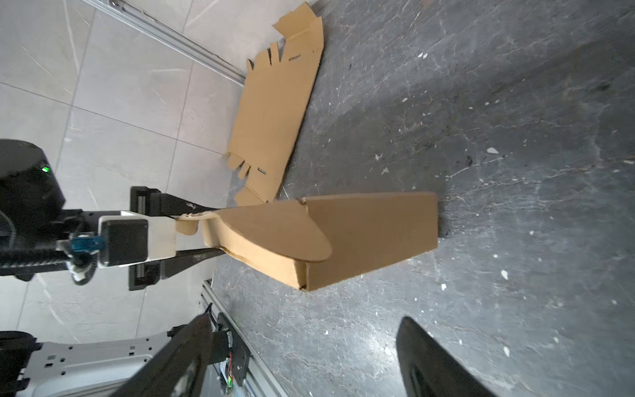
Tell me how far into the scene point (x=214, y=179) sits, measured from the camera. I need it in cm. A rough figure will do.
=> I'd say 82 cm.
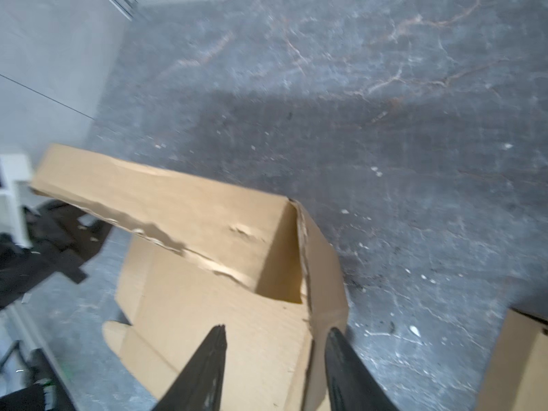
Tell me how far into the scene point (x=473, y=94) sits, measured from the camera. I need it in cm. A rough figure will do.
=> I'd say 22 cm.
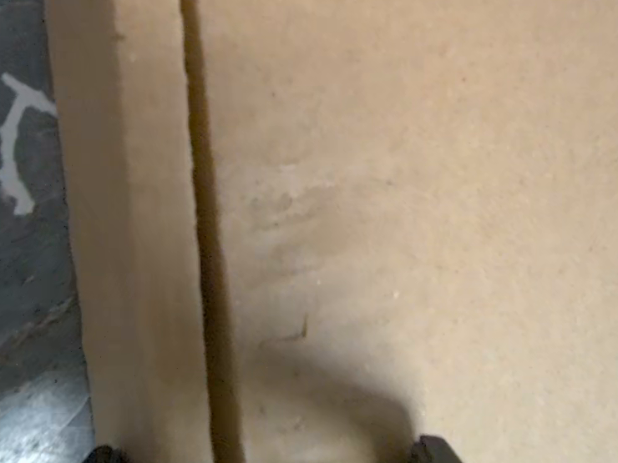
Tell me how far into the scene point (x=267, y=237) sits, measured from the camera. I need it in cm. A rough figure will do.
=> I'd say 8 cm.
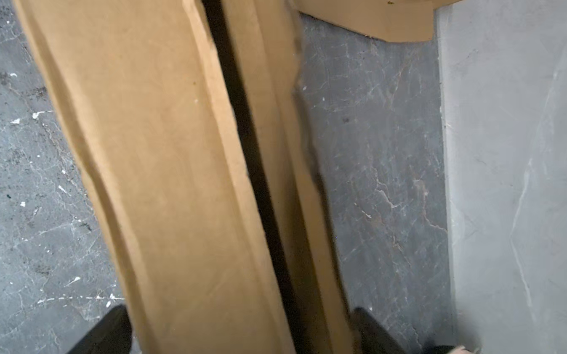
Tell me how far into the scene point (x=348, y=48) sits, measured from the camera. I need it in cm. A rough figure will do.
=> I'd say 33 cm.
